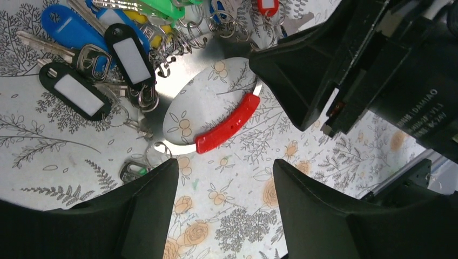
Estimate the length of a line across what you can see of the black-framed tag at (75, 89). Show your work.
True size ≈ 2.2 cm
Edges: (65, 103), (84, 79)
Size in the image = sqrt((84 - 65)^2 + (103 - 79)^2) = 31 px
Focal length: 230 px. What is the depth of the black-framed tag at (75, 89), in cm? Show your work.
Depth = focal length * true size / size in the image = 230 * 2.2 / 31 = 16.3 cm
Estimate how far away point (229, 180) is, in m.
0.25
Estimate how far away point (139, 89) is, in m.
0.17
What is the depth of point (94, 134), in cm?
17.6
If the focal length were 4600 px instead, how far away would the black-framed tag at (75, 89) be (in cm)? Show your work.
Depth = focal length * true size / size in the image = 4600 * 2.2 / 31 = 326.5 cm
